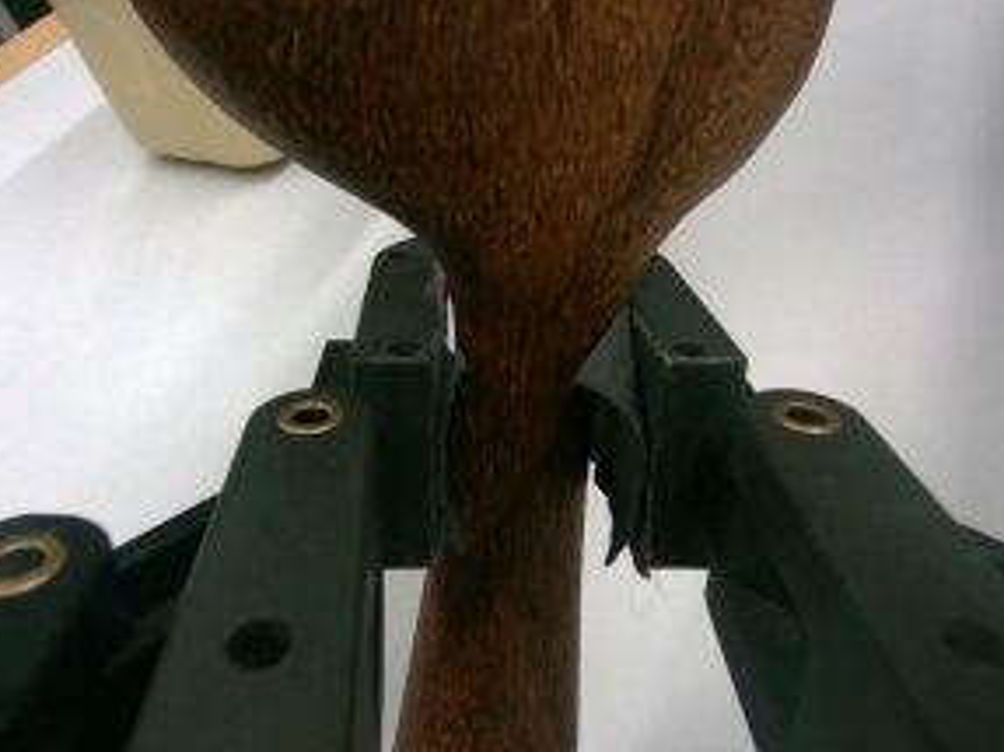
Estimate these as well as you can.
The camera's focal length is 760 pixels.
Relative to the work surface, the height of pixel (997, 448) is 0.0 centimetres.
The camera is 16.2 centimetres above the work surface.
